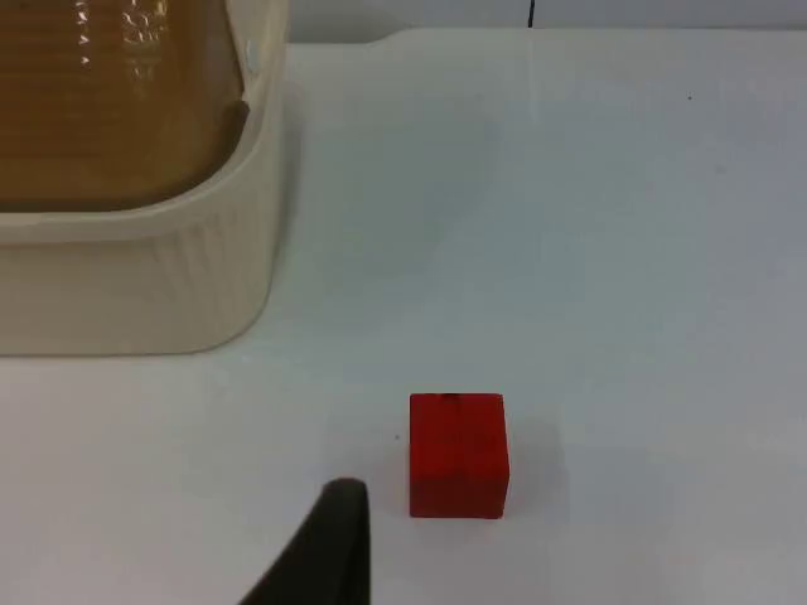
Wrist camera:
Query: Is the red block's width bigger than 0.06 m? Return a boolean.
Result: false
